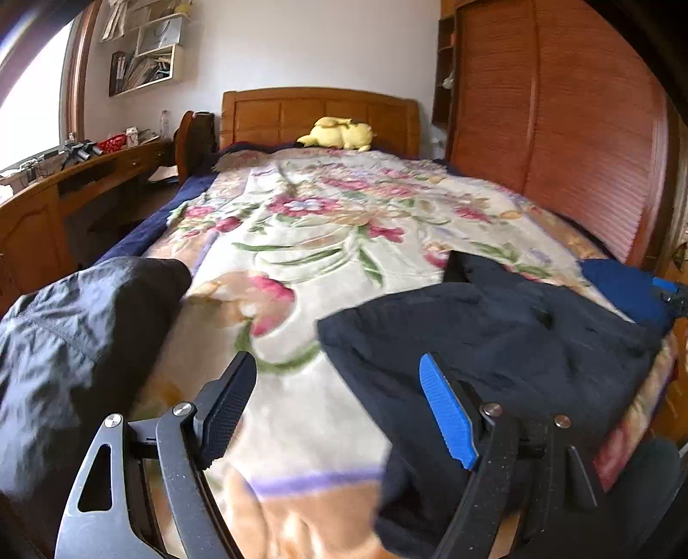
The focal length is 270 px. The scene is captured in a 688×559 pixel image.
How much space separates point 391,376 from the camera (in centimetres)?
20.3

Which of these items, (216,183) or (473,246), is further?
(216,183)

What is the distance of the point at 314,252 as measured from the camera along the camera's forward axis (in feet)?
1.531

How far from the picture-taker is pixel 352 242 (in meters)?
0.510

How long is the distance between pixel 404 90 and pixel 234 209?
69.39 inches

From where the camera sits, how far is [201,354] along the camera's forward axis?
0.256m

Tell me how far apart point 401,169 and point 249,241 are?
1107mm

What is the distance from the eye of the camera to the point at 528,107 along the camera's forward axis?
787 millimetres

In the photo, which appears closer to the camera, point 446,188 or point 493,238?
point 493,238

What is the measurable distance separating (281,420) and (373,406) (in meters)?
0.082

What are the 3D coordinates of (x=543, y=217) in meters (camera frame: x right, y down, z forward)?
(0.705, -0.244, 0.681)

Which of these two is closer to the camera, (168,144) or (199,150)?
(199,150)

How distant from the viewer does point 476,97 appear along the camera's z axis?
112.6 cm

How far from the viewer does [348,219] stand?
23.94 inches

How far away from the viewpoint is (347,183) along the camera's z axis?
946 mm

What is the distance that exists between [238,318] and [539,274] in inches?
22.69

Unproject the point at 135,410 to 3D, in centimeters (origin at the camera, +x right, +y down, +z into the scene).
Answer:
(-19.3, 11.6, 17.9)
